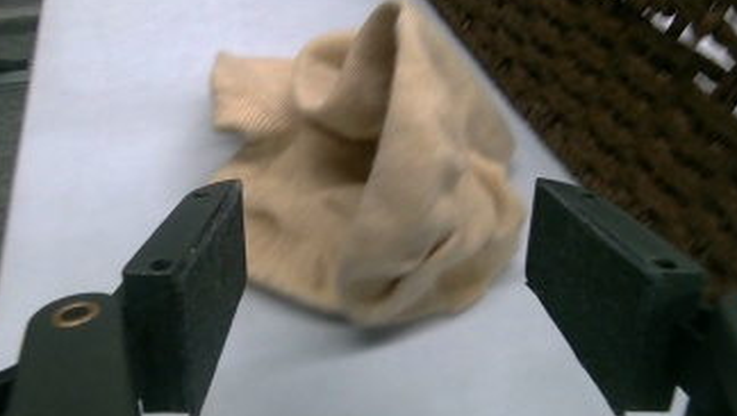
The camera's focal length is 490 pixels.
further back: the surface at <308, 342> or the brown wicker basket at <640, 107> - the brown wicker basket at <640, 107>
